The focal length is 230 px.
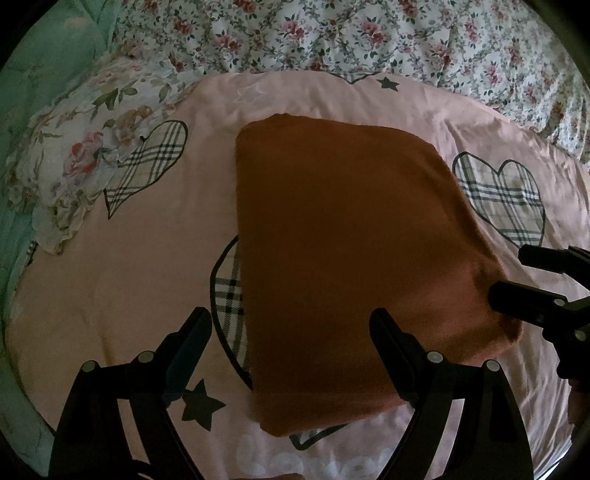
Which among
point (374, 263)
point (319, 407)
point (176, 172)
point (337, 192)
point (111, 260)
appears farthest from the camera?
point (176, 172)

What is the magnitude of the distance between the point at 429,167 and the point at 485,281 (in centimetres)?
13.3

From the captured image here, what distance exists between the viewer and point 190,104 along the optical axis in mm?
330

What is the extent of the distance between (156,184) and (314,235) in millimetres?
253

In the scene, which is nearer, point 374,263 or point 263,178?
point 374,263

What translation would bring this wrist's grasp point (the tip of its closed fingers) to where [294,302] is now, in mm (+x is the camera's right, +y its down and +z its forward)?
(3, 6, 35)

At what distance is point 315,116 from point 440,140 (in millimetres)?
203

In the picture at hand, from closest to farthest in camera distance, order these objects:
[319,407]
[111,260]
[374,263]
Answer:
[319,407] < [374,263] < [111,260]

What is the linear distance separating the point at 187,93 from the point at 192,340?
1.498 feet

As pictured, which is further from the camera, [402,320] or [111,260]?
[111,260]

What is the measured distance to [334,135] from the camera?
234mm

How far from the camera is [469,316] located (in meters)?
0.14

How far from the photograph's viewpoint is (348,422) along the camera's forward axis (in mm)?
142

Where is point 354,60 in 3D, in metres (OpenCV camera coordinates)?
(0.122, -0.363, 0.316)

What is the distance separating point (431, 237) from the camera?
173mm

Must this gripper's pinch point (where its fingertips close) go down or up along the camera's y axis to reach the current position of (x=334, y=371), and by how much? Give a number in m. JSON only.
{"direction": "down", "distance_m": 0.053}

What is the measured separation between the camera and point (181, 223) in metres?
0.25

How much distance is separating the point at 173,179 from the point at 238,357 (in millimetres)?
250

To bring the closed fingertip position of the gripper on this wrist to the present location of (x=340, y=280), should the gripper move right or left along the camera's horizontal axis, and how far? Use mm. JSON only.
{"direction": "right", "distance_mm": 37}

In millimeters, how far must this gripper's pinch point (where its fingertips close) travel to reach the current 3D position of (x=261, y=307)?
47

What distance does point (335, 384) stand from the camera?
5.47 inches

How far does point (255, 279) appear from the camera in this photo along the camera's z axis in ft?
0.59

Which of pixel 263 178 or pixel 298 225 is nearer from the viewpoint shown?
pixel 298 225

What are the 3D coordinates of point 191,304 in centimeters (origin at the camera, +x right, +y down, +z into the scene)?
(-9.7, 5.5, 20.3)

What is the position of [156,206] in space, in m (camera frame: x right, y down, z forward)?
(-0.181, -0.055, 0.266)

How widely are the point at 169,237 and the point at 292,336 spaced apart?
0.18 m

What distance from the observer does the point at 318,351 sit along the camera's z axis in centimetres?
15.0
